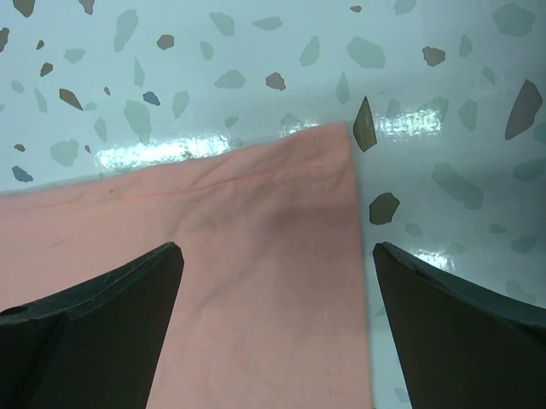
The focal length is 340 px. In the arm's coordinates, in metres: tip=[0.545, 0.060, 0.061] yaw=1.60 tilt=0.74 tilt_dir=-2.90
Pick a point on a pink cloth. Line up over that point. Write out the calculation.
Pink cloth: pixel (266, 334)
Spot straight below the gripper: (292, 229)
Gap right in the picture ≈ -0.017 m
Gap up in the picture ≈ -0.070 m
Picture right, in the arm's axes = (cos(yaw), sin(yaw)) = (cos(1.60), sin(1.60)) = (-0.029, 1.000)
Picture up, in the arm's axes = (-sin(yaw), cos(yaw)) = (-1.000, -0.029)
Move = gap right · picture right + gap up · picture up = -0.017 · (-0.029, 1.000) + (-0.070) · (-1.000, -0.029) = (0.070, -0.015) m
Target = tip + move = (0.545, 0.060) + (0.070, -0.015) = (0.615, 0.045) m
Length of the move = √(0.070² + (-0.015)²) = 0.072 m
Lined up to begin with (within 0.02 m)? 0.072 ≥ 0.02, so no
